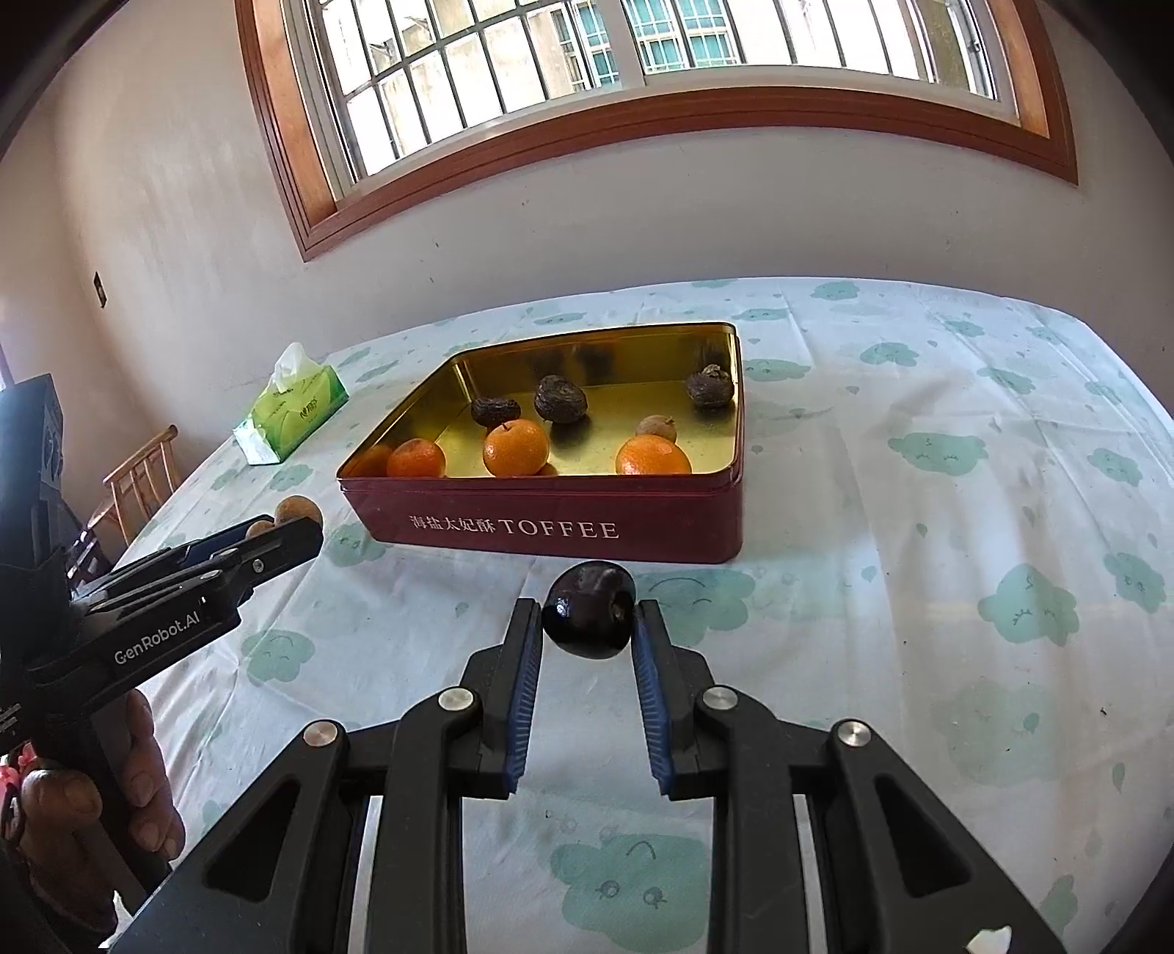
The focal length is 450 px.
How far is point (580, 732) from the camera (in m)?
0.156
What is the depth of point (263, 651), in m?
0.220
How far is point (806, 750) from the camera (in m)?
0.064
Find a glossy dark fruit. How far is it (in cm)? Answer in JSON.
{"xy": [588, 610], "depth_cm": 11.6}
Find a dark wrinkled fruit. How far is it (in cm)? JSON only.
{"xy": [560, 402], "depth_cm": 31.2}
